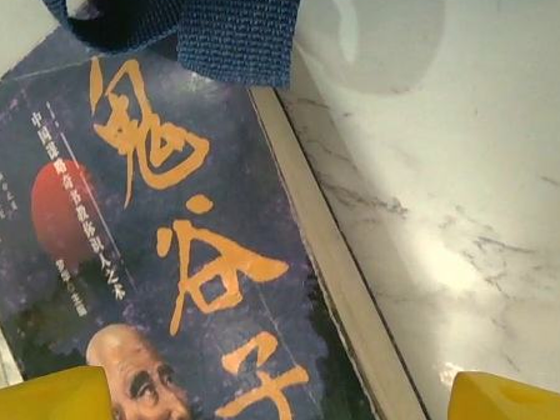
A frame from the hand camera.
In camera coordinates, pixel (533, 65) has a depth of 11.4cm.
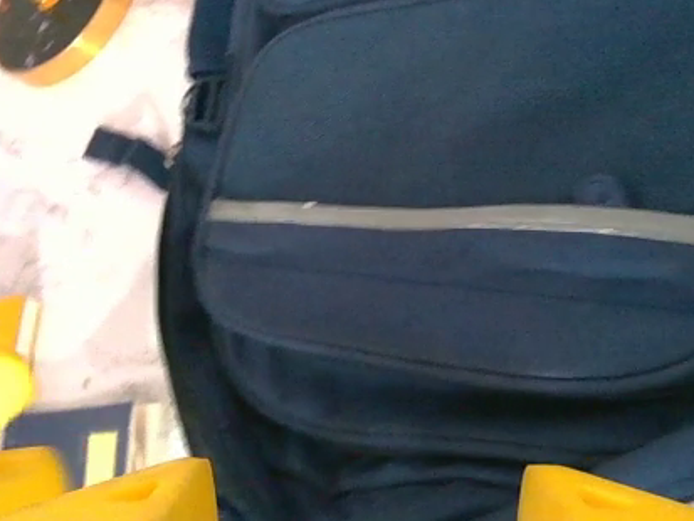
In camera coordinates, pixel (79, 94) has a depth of 50.8cm.
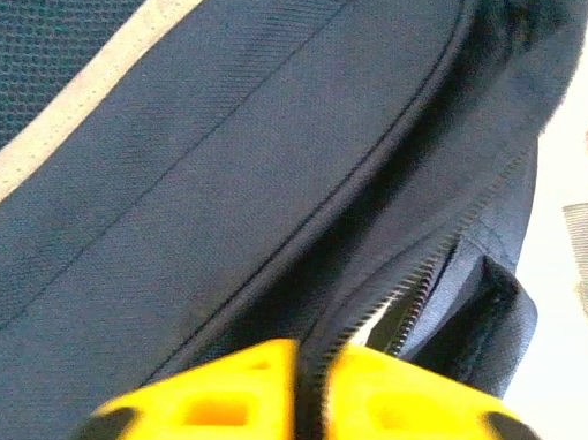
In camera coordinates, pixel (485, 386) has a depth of 13.4cm.
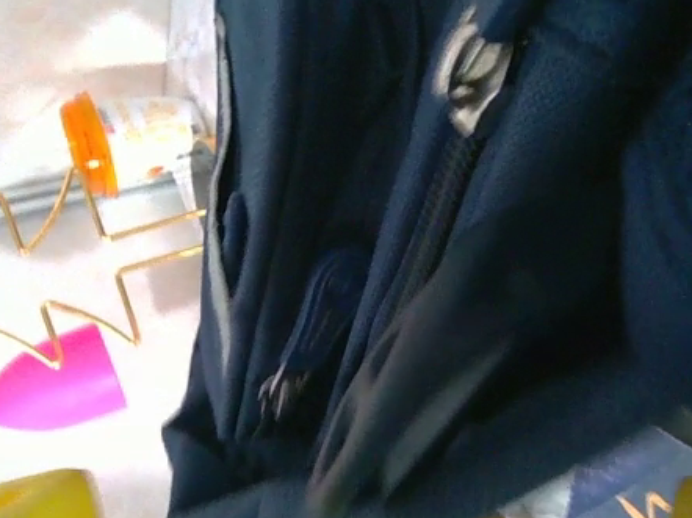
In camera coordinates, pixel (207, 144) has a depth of 53.6cm.
